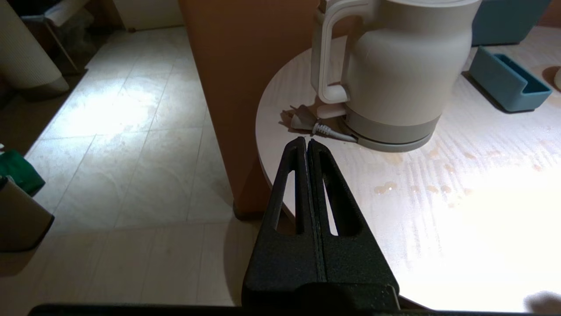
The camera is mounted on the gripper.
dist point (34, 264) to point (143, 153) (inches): 26.2
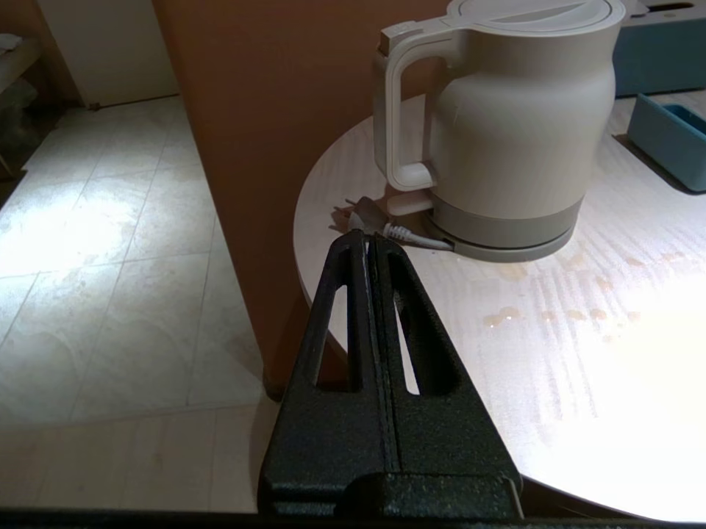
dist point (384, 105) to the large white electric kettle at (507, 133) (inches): 3.7
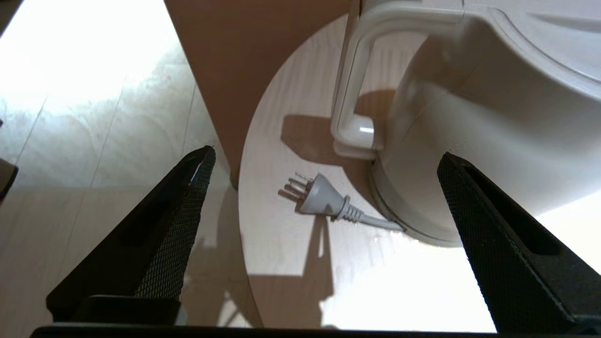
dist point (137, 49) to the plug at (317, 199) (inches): 63.0
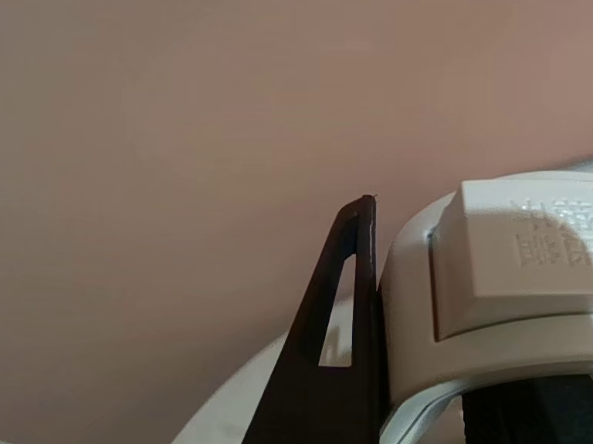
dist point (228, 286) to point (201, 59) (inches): 8.3
